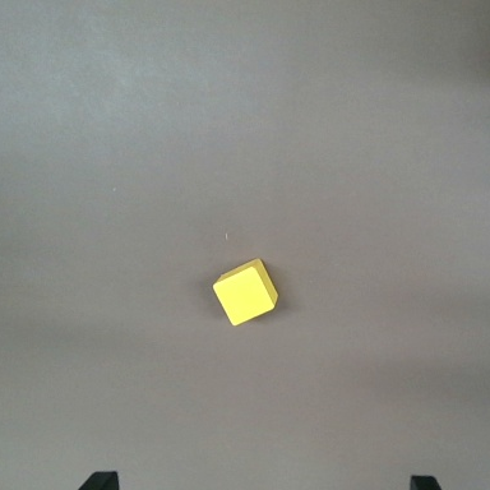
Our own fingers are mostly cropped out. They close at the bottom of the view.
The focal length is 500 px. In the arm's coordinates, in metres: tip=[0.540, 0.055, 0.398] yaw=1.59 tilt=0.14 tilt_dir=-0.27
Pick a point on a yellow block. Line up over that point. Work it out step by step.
Yellow block: pixel (245, 292)
Where the gripper would land: (303, 271)
Gap right in the picture: about -0.058 m
Gap up in the picture: about -0.013 m
Picture right, in the arm's axes = (cos(yaw), sin(yaw)) = (cos(1.59), sin(1.59)) = (-0.019, 1.000)
Picture up, in the arm's axes = (-sin(yaw), cos(yaw)) = (-1.000, -0.019)
Move = gap right * picture right + gap up * picture up = -0.058 * (-0.019, 1.000) + (-0.013) * (-1.000, -0.019) = (0.014, -0.058) m
Target = tip + move = (0.540, 0.055) + (0.014, -0.058) = (0.554, -0.003) m
Distance to move = sqrt(0.014^2 + (-0.058)^2) = 0.060 m
Lined up to begin with (within 0.02 m)? 0.060 >= 0.02, so no
